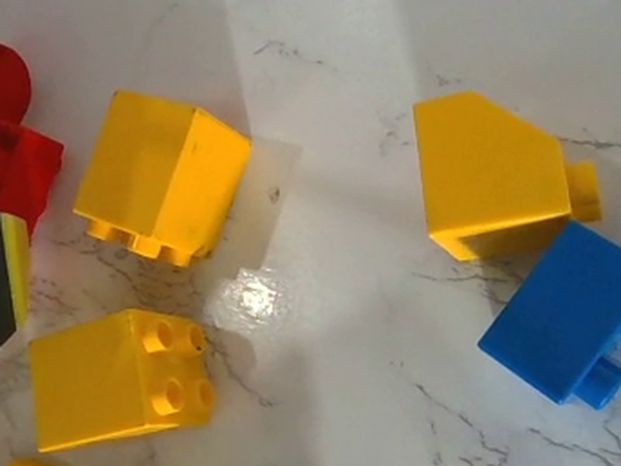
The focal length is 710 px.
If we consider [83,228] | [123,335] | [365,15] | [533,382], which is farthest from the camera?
[83,228]

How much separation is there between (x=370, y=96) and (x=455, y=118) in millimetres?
48

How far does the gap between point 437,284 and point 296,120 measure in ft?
0.21

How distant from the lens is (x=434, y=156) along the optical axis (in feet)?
0.53

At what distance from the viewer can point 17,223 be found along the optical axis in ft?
0.64

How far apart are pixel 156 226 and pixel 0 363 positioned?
0.10 meters

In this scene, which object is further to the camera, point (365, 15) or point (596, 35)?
point (365, 15)

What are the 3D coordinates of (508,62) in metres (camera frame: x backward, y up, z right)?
(-0.192, 0.044, 0.051)

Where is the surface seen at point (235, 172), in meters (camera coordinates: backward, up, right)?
(-0.212, 0.018, -0.023)

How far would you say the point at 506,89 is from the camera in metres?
0.19

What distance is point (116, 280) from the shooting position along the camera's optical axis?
0.748ft

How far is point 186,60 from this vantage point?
23.5 cm

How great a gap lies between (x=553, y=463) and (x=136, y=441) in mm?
118

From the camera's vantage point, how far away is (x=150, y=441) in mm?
211

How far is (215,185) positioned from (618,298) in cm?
11.0

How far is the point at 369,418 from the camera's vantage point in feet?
0.61

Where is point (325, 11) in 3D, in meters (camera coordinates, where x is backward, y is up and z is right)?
(-0.217, 0.067, 0.004)

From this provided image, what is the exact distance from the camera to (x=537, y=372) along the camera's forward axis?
14.4 centimetres

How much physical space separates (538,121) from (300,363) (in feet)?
0.29

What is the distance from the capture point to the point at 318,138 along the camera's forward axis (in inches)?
8.24

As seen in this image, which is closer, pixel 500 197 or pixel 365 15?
pixel 500 197

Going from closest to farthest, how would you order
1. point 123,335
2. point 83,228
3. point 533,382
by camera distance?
point 533,382
point 123,335
point 83,228
